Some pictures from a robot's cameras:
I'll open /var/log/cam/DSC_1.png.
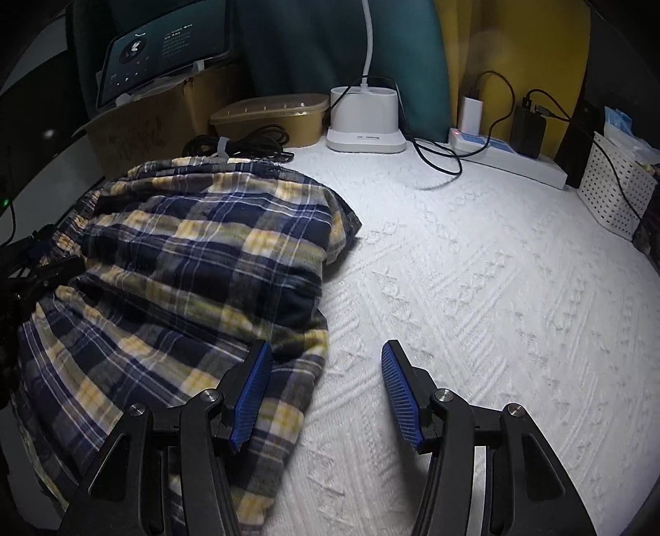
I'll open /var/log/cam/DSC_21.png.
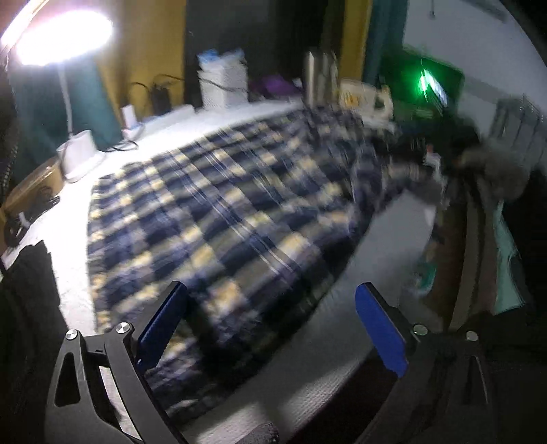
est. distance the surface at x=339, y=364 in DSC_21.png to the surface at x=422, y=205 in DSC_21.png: 22.7cm
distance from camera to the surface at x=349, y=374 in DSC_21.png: 10.5cm
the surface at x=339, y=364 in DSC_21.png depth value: 11.1cm
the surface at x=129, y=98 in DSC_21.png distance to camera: 34.5cm
